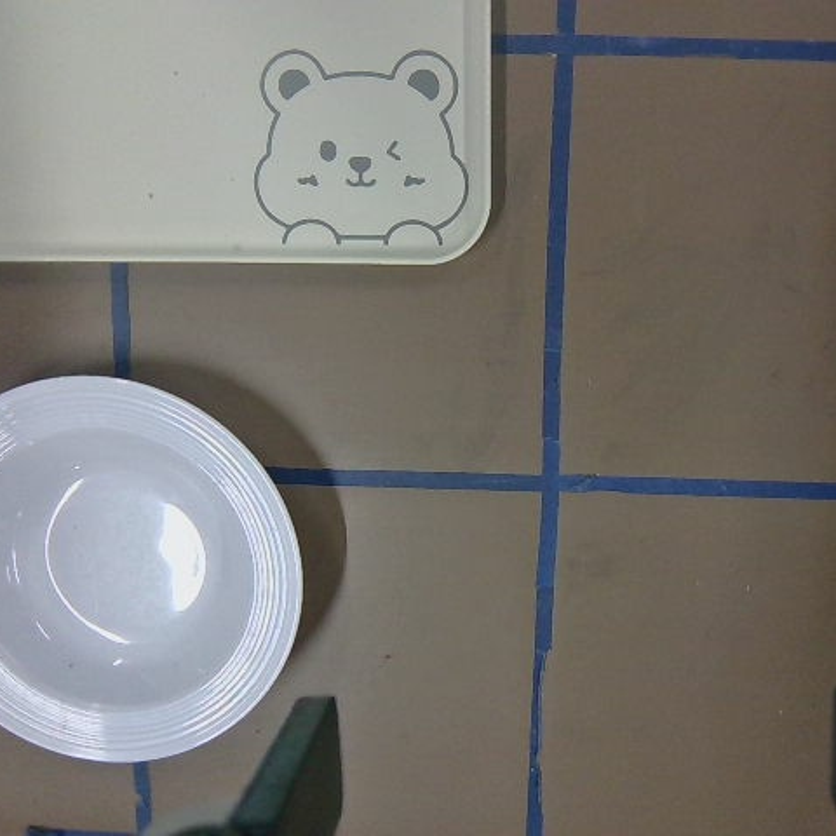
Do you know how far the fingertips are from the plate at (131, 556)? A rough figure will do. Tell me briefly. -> About 16 in straight-line.
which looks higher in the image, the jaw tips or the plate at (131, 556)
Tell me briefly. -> In the image, the plate at (131, 556) appears higher than the jaw tips.
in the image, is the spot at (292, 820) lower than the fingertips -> Yes.
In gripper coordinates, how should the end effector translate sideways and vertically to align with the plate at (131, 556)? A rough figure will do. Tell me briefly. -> It's 10 in to the left and 2 in down.
